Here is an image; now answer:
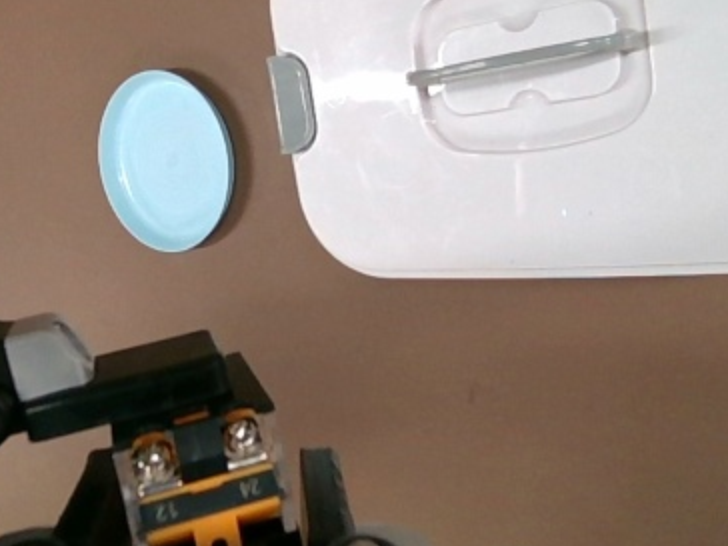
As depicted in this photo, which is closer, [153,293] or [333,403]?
[333,403]

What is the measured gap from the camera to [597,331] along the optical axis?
0.593 meters

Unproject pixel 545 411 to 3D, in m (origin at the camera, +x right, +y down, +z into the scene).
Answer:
(0.137, 0.105, 0.628)

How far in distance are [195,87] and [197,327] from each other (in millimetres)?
252

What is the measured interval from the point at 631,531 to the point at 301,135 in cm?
38.6

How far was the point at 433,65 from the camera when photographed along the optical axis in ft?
1.455

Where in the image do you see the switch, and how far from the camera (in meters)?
(201, 507), 0.129 meters

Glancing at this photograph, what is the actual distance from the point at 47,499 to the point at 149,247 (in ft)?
1.504

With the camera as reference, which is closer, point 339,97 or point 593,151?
point 593,151

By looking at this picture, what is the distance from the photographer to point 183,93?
0.720m

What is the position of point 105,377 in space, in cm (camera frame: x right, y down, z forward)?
(-4.7, 1.9, 13.8)

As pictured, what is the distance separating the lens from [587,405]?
0.611m

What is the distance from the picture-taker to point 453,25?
43.2 centimetres

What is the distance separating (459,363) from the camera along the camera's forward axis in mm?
657

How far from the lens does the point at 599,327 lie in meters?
0.591

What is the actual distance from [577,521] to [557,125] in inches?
13.87

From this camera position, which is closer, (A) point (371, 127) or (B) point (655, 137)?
(B) point (655, 137)

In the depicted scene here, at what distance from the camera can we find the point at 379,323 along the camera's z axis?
0.686 m
